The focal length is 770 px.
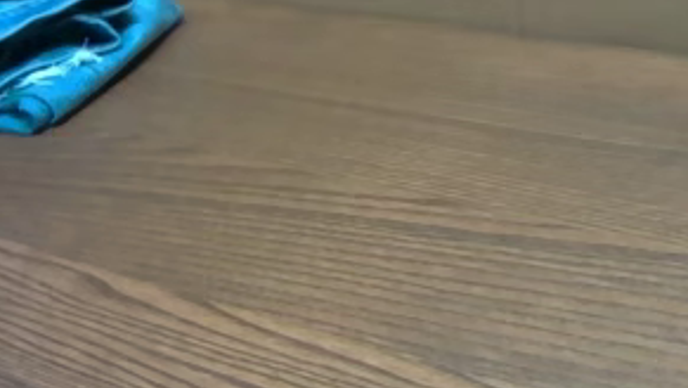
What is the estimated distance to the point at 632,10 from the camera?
23.09 inches

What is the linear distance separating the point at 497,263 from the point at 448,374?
7.9cm

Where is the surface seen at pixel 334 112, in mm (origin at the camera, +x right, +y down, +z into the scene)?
(-4, -58, 556)

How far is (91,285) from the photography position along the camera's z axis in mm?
424

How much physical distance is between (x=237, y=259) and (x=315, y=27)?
0.331m

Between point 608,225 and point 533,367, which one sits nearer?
point 533,367

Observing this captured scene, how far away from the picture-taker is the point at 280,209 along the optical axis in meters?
0.461

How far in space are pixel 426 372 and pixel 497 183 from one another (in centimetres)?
15.6

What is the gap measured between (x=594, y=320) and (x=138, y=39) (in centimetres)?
45.9

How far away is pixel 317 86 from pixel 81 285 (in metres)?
0.243

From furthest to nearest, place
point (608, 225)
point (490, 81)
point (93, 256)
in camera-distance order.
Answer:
point (490, 81), point (93, 256), point (608, 225)

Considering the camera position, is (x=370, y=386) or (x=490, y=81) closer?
(x=370, y=386)

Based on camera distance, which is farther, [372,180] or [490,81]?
[490,81]

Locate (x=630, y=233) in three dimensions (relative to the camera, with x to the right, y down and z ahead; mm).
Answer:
(156, 22, 398)

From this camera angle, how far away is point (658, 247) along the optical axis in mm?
383

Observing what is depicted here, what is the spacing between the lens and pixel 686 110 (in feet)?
1.642

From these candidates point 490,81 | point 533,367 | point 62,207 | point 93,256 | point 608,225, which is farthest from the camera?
point 490,81

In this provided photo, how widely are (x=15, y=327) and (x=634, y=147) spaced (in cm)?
35.7

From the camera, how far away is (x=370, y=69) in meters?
0.613

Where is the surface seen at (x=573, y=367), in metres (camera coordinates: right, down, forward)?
(0.100, 0.076, 0.324)

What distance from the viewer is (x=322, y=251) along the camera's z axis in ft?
1.384

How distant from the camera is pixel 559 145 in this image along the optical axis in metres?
0.481

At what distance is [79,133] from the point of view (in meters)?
0.573
